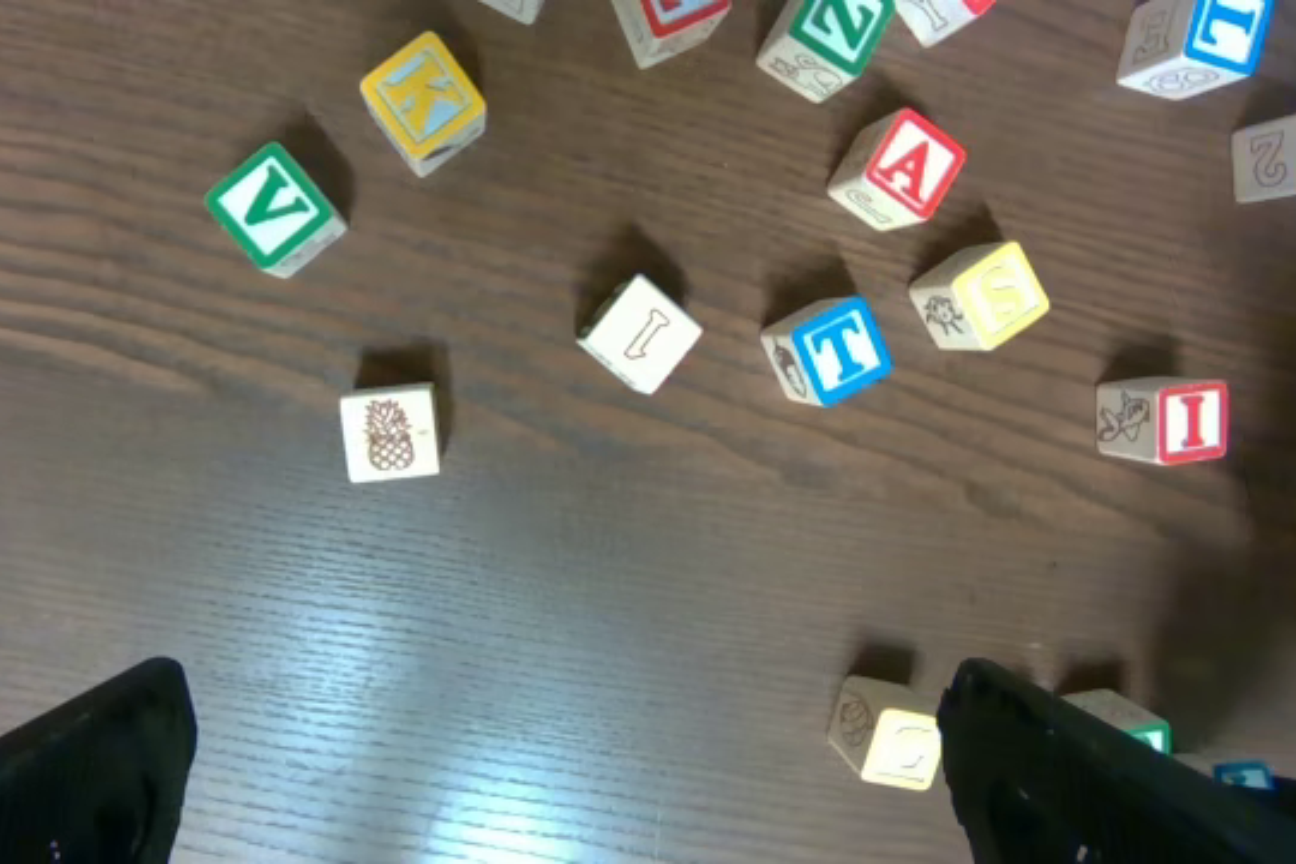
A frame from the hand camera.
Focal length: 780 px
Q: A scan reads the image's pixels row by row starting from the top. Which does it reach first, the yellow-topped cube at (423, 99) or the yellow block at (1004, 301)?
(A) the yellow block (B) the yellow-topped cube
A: (B)
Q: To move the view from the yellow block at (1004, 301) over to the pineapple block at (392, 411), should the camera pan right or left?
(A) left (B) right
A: (A)
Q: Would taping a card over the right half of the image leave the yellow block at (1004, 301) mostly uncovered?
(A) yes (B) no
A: (B)
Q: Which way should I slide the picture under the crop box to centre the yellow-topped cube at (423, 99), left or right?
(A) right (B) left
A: (A)
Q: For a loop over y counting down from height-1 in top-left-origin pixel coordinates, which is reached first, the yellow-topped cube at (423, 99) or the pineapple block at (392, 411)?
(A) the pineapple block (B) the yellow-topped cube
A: (A)
